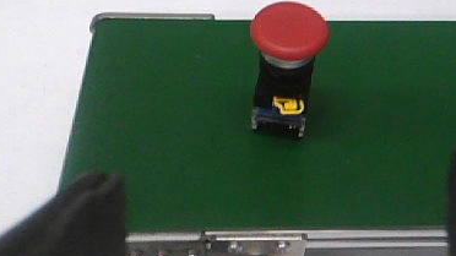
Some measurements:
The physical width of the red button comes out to 3.7 cm.
